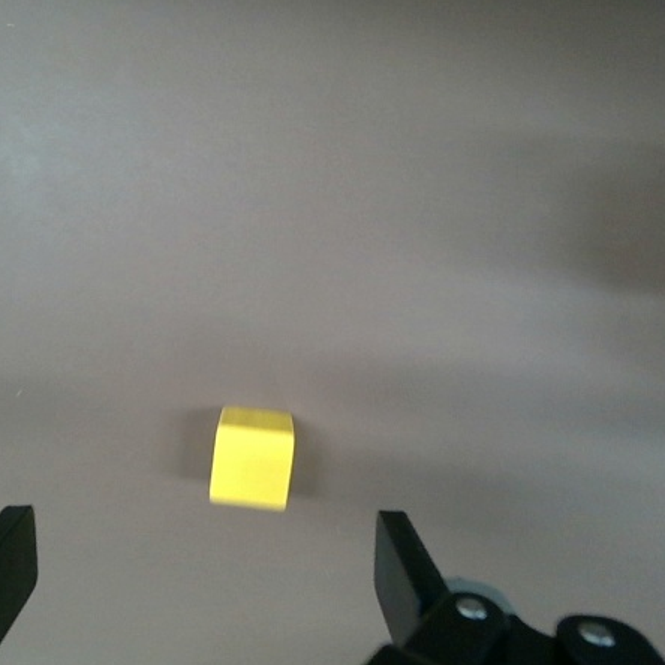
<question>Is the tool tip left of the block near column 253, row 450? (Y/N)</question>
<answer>Y.</answer>
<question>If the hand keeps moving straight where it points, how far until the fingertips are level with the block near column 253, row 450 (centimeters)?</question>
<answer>19.7 cm.</answer>
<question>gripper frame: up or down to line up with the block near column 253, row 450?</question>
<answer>Down.</answer>
